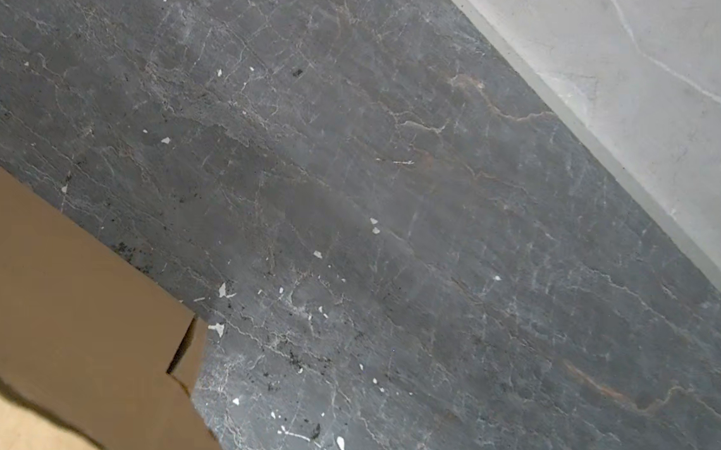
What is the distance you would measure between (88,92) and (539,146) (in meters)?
0.383

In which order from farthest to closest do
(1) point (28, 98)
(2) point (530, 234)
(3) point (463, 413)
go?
(2) point (530, 234)
(3) point (463, 413)
(1) point (28, 98)

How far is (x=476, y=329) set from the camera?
363 mm

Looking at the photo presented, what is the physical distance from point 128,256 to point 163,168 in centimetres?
6.5

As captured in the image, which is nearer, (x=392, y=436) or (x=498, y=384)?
(x=392, y=436)

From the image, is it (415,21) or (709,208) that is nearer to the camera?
(415,21)

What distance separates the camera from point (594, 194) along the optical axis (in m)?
0.448

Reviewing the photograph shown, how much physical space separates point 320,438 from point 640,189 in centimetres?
37.6

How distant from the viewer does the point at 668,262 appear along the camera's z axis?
46.2 cm

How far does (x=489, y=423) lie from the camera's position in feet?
1.142

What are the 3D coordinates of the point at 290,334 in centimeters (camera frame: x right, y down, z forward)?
(-5.1, 7.3, 29.7)

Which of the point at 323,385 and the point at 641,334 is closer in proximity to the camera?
the point at 323,385

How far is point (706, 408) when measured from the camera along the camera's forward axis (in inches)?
17.26

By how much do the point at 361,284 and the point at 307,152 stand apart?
10.3cm

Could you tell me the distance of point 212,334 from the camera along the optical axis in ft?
0.896

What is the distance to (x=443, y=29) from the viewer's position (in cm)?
42.3

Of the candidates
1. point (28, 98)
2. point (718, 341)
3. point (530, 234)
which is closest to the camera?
point (28, 98)

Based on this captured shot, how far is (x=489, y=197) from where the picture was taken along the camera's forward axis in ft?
1.307

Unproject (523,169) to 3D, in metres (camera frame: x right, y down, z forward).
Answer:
(0.132, -0.045, 0.421)

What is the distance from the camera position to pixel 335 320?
1.031 ft

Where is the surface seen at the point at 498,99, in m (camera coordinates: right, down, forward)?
(0.114, -0.105, 0.429)

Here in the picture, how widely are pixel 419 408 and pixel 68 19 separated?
374mm
